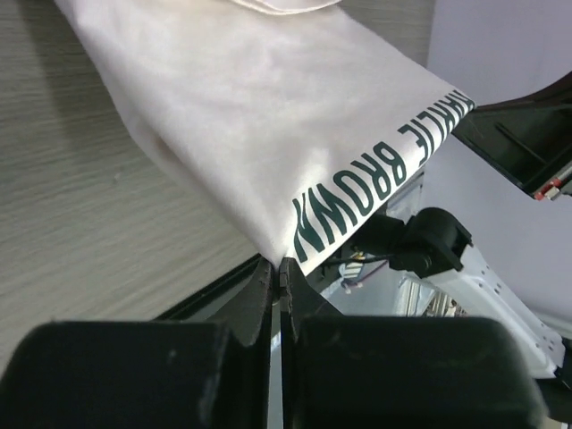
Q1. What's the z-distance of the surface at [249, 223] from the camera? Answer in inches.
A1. 5.8

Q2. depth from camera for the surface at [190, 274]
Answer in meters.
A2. 0.302

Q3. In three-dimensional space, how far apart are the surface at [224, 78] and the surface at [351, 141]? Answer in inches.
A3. 3.1

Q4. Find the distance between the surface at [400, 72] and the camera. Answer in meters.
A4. 0.261

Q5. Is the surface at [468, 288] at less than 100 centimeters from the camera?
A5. yes

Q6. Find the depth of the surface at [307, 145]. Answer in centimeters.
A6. 18.8

